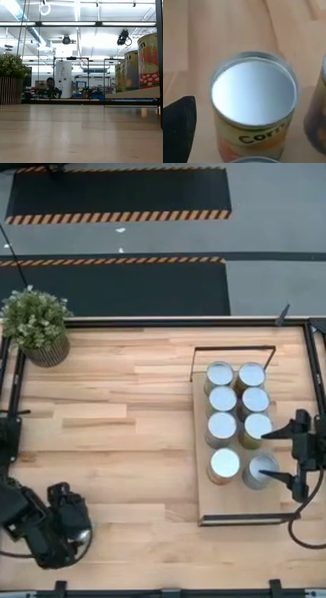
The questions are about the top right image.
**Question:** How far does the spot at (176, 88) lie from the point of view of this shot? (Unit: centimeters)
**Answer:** 37.8 centimeters

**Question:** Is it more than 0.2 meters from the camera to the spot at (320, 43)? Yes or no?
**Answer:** yes

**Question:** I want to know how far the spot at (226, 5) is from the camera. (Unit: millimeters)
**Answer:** 480 millimeters

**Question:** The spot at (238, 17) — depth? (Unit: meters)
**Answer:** 0.462 meters

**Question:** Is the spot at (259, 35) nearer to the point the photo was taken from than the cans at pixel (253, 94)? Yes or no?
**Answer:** no

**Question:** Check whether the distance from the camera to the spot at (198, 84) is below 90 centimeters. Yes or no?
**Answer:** yes

